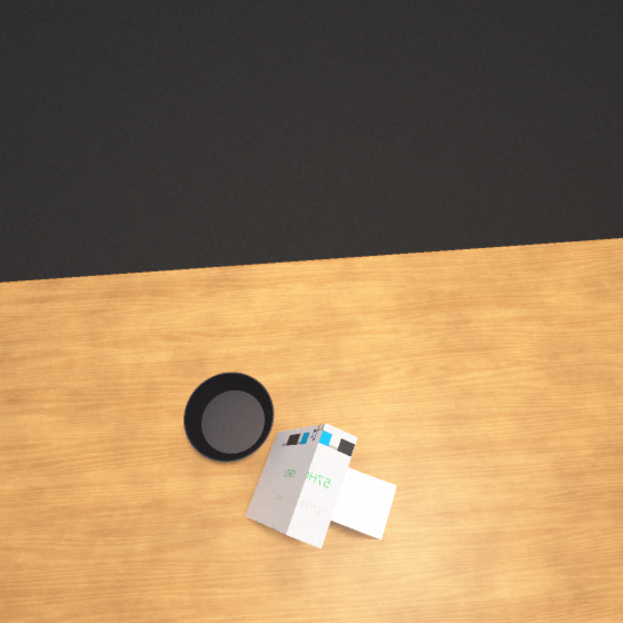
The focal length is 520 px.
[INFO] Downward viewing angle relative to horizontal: 66 deg
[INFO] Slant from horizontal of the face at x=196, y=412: 65 deg
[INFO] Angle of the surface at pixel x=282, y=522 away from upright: 22 deg
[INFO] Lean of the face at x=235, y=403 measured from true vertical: 90 deg
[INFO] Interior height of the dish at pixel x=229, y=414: 2.9 centimetres
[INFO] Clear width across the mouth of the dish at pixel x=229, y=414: 9.7 centimetres
